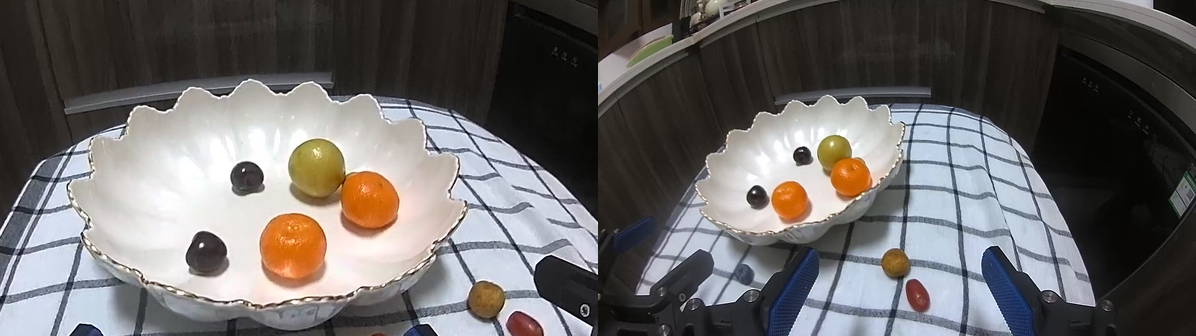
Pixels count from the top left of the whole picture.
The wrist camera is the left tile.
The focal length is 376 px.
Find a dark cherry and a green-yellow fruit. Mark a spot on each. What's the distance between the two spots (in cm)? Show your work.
Dark cherry: pixel (206, 252), depth ≈ 25.0 cm
Green-yellow fruit: pixel (316, 168), depth ≈ 29.6 cm
Offset in the image plane ≈ 10.4 cm
Depth offset = 29.6 - 25.0 = 4.6 cm
Distance = √(offset in the image plane² + depth offset²) = √(10.4² + 4.6²) = 11.4 cm
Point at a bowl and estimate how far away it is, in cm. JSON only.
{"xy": [148, 148], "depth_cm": 33.2}
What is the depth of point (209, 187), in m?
0.341
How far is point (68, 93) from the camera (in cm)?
71.6
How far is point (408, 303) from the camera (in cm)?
23.9
